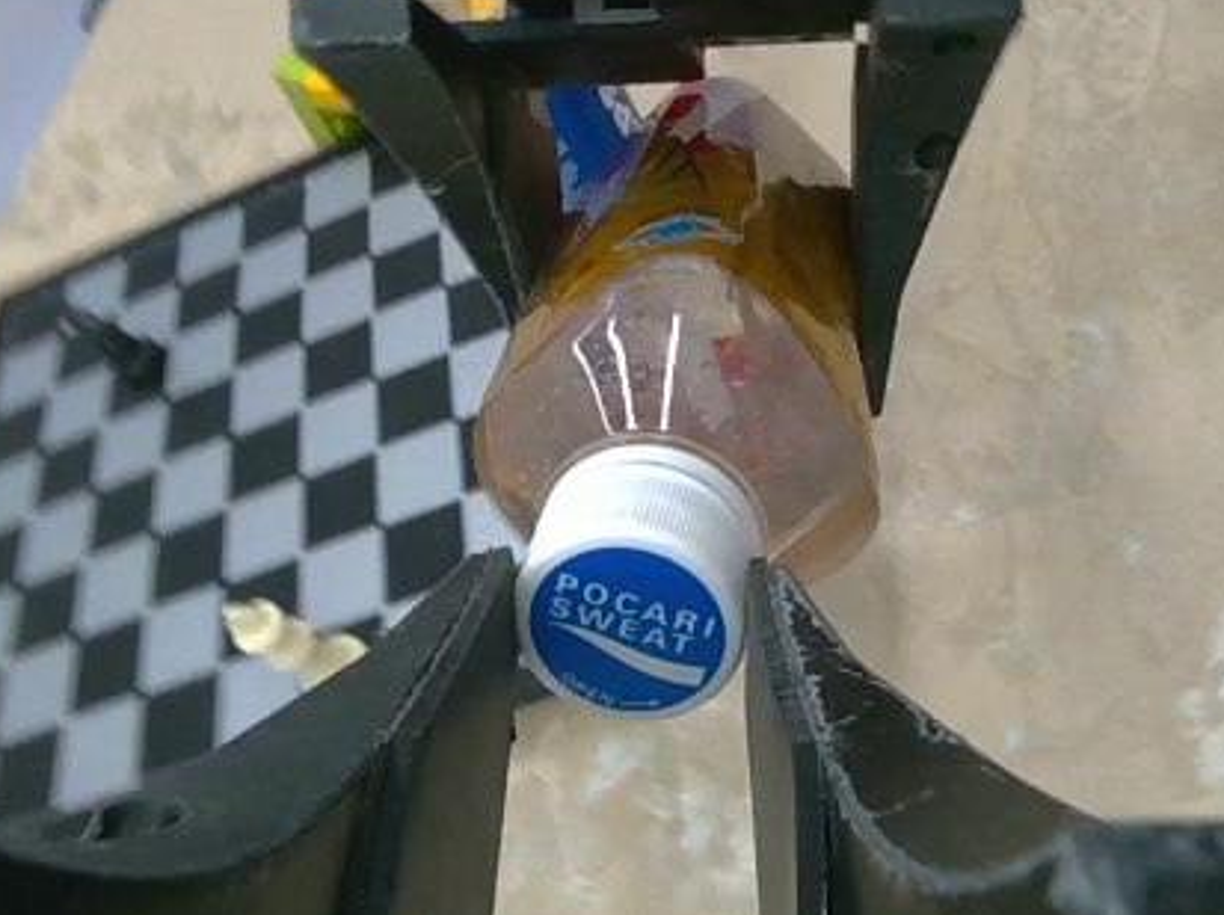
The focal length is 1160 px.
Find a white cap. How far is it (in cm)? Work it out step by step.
Location: (650, 537)
Edges: (611, 712), (664, 445)
Size in pixels = √((664 − 611)² + (712 − 445)²) = 272 px
Physical size ≈ 3.5 cm
Depth = focal length × physical size / size in pixels = 1160 × 3.5 / 272 = 14.9 cm
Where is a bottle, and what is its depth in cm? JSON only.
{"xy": [677, 416], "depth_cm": 16.7}
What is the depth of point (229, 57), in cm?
69.5
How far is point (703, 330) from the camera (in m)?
0.175
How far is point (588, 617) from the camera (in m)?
0.143
